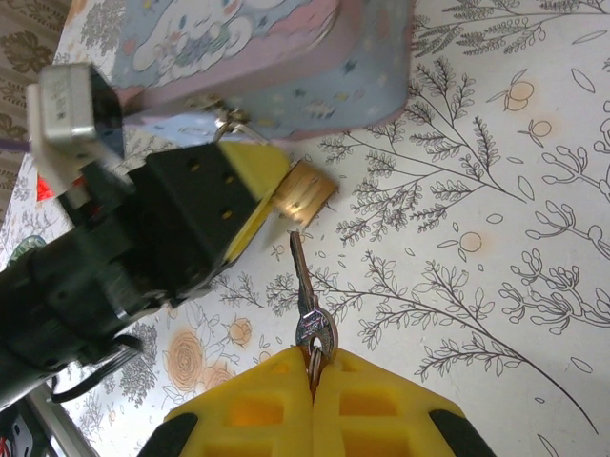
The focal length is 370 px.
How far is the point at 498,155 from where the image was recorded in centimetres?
16.2

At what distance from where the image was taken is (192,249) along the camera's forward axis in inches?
6.40

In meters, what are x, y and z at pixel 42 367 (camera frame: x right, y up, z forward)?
(-0.121, -0.064, 0.168)

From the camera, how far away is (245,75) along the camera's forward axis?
16.3cm

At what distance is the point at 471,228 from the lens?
0.535 feet

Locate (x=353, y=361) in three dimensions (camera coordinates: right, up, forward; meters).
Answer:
(0.010, -0.029, 0.082)

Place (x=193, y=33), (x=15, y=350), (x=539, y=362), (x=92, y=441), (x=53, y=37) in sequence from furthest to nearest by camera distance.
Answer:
(x=53, y=37) > (x=92, y=441) > (x=193, y=33) > (x=15, y=350) > (x=539, y=362)

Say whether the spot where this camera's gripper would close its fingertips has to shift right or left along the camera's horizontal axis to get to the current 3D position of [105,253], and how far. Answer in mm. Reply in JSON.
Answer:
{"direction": "left", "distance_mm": 80}

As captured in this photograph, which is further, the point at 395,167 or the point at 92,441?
the point at 92,441

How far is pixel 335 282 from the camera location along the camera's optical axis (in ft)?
0.653

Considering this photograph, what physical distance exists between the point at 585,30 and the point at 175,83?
187mm

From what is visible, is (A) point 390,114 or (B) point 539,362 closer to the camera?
(B) point 539,362

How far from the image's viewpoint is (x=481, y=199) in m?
0.163

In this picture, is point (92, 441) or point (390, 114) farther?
point (92, 441)

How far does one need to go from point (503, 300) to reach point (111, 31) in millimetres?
517

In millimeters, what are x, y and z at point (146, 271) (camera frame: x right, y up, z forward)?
(-69, -19, 158)

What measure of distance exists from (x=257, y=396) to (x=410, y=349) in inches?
4.52

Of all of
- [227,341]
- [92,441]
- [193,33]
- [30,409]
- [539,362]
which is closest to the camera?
[539,362]

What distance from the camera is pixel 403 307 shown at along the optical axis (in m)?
0.174

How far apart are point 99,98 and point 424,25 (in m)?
0.172

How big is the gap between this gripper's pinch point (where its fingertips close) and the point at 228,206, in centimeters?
9.5

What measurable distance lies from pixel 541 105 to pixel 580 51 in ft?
0.080

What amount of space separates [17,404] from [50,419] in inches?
2.32

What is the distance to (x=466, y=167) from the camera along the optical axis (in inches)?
6.66

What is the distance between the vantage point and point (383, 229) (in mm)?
188

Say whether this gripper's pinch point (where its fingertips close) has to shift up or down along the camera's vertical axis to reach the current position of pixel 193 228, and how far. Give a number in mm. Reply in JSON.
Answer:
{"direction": "up", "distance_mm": 36}

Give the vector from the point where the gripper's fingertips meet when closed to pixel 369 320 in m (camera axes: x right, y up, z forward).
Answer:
(0.029, -0.010, 0.090)
